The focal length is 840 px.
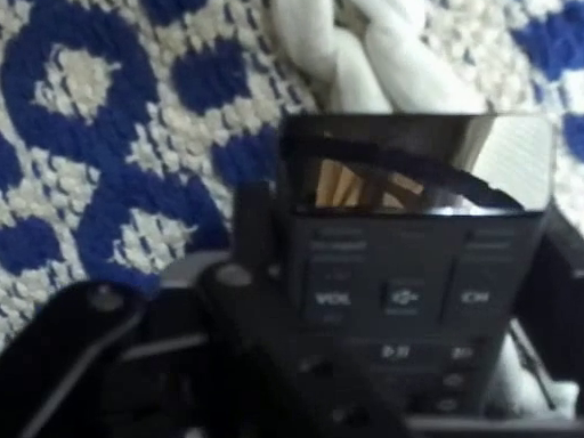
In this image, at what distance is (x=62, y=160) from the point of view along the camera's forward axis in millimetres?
204

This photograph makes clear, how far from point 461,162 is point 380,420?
0.06m

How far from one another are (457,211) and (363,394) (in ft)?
0.16

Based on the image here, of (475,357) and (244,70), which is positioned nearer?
(475,357)

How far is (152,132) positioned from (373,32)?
0.193 ft

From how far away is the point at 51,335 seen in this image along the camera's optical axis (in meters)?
0.11

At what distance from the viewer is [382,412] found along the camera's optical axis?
0.304 ft

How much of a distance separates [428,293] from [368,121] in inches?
1.21

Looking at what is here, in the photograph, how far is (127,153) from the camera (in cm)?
20.0

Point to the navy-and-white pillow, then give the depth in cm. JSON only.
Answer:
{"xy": [87, 78], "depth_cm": 19.6}

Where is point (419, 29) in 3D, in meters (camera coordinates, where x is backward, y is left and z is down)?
(-0.171, -0.026, -0.039)

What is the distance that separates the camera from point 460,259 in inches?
5.52

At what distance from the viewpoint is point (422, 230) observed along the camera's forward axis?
0.445ft

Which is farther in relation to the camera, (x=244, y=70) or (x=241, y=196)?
(x=244, y=70)

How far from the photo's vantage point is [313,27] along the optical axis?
0.561 feet

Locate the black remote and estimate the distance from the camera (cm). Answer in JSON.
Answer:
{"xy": [400, 293], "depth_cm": 14.4}

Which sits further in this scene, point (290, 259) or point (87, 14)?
point (87, 14)

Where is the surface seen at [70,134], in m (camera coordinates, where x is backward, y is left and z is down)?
(-0.200, 0.054, -0.021)

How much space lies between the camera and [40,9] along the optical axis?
0.19 m
